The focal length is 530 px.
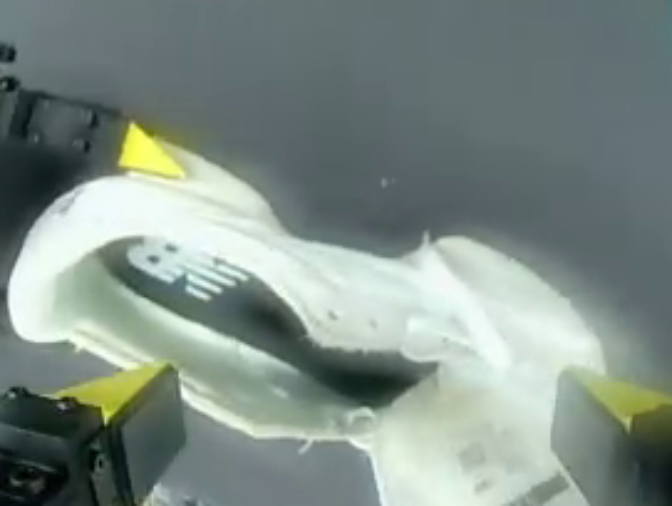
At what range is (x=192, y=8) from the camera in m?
0.24

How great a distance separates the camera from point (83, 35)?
244mm

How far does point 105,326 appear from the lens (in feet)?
0.69

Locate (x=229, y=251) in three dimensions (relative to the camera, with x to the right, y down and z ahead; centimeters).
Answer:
(-3.8, 0.0, 18.5)

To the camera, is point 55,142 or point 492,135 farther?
point 492,135

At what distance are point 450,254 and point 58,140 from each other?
194 mm

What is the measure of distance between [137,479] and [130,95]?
0.22 meters

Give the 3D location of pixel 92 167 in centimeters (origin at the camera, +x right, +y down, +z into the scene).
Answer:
(-10.5, -3.4, 20.7)

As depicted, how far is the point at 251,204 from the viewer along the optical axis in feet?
0.85

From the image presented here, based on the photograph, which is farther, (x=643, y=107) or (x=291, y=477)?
(x=291, y=477)

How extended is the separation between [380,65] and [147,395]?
0.21 m

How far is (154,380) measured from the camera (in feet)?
0.34

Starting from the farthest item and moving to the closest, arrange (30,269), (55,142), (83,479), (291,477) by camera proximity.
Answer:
(291,477), (55,142), (30,269), (83,479)

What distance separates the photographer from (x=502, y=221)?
0.905ft

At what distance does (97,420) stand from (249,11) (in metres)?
0.22

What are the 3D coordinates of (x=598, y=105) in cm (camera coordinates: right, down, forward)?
(14.9, -8.0, 26.1)

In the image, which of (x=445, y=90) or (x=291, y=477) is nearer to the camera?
(x=445, y=90)

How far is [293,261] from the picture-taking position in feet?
0.61

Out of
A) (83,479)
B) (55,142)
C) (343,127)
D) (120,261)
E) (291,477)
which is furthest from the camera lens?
(291,477)

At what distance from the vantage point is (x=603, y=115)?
10.33 inches

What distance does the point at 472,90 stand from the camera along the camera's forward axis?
257 mm

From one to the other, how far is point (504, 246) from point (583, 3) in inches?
5.77
